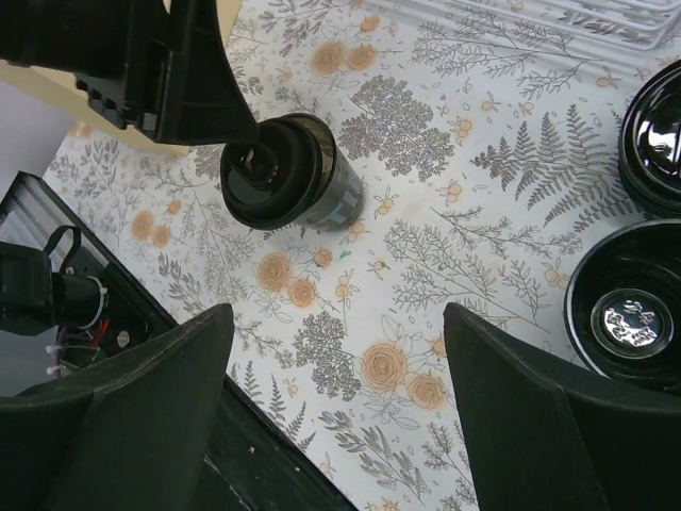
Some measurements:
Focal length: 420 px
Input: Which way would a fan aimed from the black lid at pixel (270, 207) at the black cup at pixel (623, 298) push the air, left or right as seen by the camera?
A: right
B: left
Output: A
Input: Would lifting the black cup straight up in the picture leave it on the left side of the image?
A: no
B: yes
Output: A
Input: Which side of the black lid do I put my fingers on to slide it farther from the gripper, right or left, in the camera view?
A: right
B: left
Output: A
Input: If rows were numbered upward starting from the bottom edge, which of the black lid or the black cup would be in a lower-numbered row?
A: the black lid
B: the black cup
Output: B
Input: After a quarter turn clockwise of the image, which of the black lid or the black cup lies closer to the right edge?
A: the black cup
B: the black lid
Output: B
